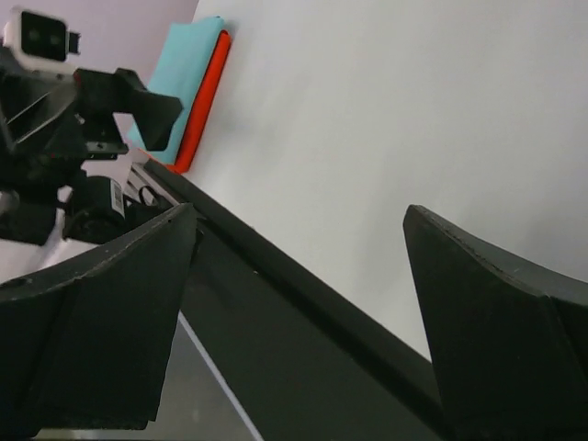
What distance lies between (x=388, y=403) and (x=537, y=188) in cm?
17.9

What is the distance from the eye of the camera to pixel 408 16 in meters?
0.34

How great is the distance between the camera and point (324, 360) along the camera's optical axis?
31.0 cm

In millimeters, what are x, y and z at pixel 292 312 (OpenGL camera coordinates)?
(-4, -82, -356)

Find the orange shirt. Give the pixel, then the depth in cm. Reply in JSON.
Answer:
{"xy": [204, 101], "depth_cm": 63.6}

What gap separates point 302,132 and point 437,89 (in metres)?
0.17

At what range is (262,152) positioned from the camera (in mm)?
484

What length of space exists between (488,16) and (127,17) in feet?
2.27

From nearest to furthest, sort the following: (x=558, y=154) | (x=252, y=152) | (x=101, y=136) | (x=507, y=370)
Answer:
(x=507, y=370)
(x=558, y=154)
(x=101, y=136)
(x=252, y=152)

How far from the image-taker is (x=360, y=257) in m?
0.31

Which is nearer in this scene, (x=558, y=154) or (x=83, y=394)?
(x=83, y=394)

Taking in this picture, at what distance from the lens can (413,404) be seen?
9.56 inches

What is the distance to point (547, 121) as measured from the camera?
0.749ft

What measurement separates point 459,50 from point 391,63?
0.07 metres

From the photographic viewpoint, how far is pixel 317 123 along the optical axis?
41.1cm

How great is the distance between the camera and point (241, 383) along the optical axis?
380 millimetres

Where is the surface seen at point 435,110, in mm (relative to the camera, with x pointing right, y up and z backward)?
(117, 102, -295)

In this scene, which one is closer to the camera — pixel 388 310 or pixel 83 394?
pixel 83 394
